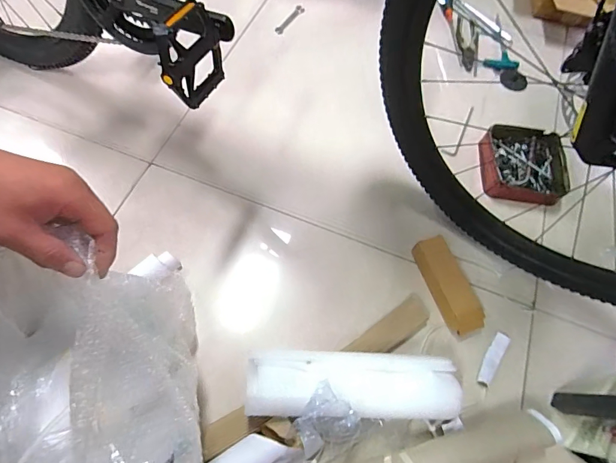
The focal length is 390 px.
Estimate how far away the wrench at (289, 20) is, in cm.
100.2
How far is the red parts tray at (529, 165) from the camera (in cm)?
81.8
